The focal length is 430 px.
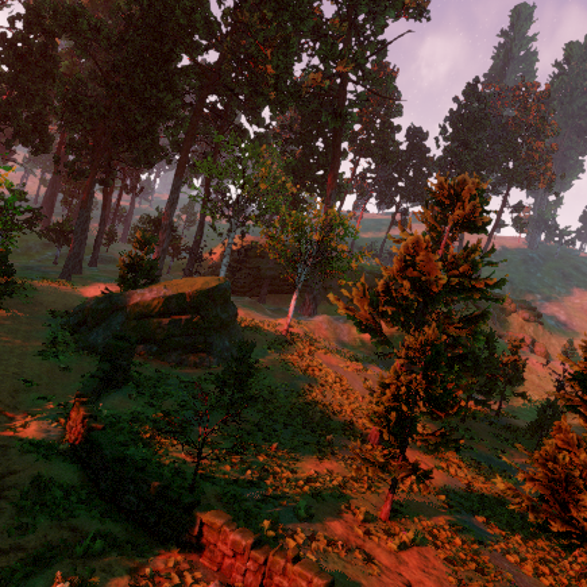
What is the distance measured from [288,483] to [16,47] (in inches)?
1741

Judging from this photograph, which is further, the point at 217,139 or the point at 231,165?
the point at 231,165

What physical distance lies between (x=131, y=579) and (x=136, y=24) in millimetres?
41839

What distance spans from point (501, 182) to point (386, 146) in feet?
75.1

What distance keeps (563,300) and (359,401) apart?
6508 centimetres

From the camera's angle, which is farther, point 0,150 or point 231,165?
point 0,150

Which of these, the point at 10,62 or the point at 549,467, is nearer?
the point at 549,467

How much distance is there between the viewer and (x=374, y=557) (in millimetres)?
11903

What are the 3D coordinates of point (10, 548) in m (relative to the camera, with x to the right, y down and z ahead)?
(-5.86, 5.24, 9.54)

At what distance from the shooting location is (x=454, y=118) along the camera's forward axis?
207 ft

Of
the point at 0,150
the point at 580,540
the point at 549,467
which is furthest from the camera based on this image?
the point at 0,150

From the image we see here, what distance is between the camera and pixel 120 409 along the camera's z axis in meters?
17.2

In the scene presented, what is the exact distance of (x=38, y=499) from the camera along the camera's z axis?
1096cm

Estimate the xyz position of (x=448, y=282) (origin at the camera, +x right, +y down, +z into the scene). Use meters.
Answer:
(6.93, -0.54, 19.00)

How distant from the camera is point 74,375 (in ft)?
68.1

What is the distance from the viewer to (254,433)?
1842cm

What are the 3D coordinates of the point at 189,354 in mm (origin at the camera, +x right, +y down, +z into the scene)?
(-5803, 3319, 24819)

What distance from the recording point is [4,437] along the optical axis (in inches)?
532

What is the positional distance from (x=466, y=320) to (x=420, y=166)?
176ft

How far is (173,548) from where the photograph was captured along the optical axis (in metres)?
10.0

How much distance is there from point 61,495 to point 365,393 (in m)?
19.5

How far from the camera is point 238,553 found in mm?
9558

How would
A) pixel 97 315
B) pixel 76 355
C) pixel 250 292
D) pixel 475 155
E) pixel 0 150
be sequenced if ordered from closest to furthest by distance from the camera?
1. pixel 76 355
2. pixel 97 315
3. pixel 250 292
4. pixel 475 155
5. pixel 0 150
